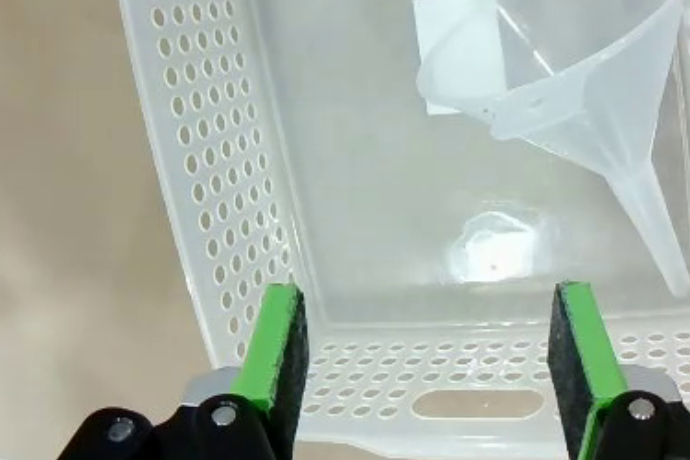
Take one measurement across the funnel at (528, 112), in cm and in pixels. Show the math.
Real size ≈ 10.0 cm
Edges: (430, 112), (660, 114)
Apparent size = √((660 − 430)² + (114 − 112)²) = 230 px
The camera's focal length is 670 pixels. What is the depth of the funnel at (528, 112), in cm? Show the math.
Depth = focal length × real size ÷ apparent size = 670 × 10.0 ÷ 230 = 29.1 cm
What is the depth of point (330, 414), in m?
0.268
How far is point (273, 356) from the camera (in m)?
0.120
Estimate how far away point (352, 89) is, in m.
0.307
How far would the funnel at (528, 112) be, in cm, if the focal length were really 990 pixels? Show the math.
Depth = focal length × real size ÷ apparent size = 990 × 10.0 ÷ 230 = 43.0 cm
